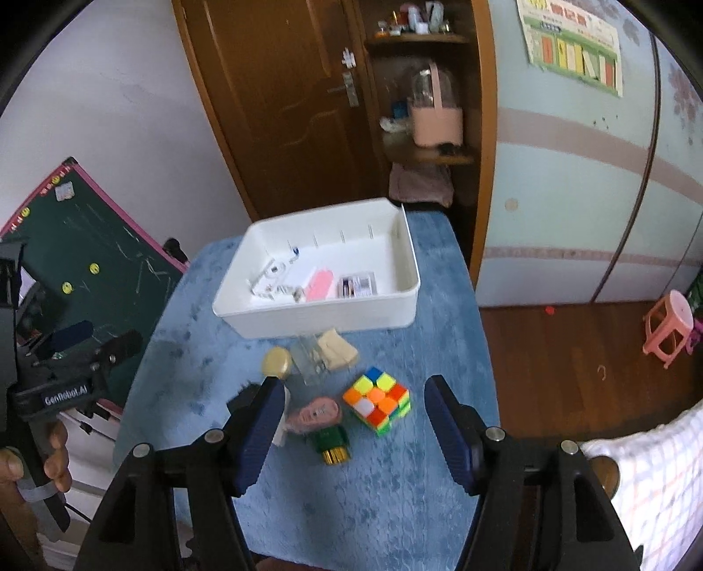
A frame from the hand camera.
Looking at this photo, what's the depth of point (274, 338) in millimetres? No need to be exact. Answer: 422 mm, roughly.
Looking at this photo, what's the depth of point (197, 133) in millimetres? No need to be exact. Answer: 991 mm, roughly.
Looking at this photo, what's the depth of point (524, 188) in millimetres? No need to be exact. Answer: 684 mm, roughly.
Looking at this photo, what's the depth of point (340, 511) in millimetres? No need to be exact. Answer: 248 mm, roughly.
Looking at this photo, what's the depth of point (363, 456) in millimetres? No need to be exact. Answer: 289 mm, roughly.
